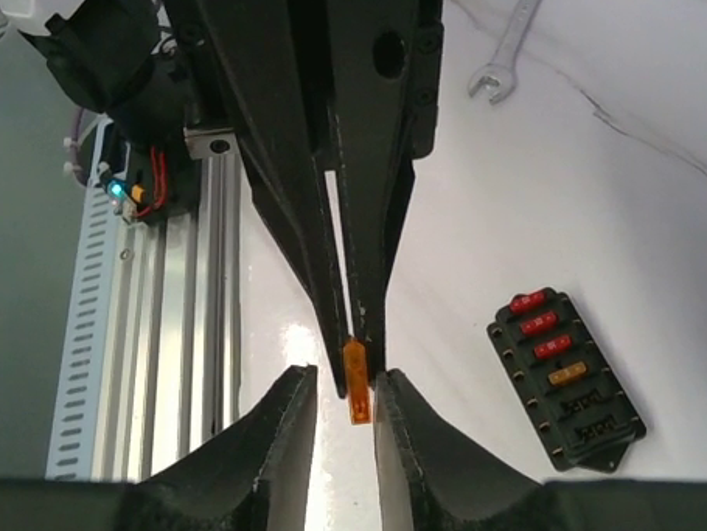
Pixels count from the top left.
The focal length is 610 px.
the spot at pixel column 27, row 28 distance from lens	16.4 inches
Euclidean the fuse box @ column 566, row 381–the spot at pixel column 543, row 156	7.0 inches
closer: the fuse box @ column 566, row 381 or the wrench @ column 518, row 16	the fuse box
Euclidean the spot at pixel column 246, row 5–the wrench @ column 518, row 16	16.5 inches
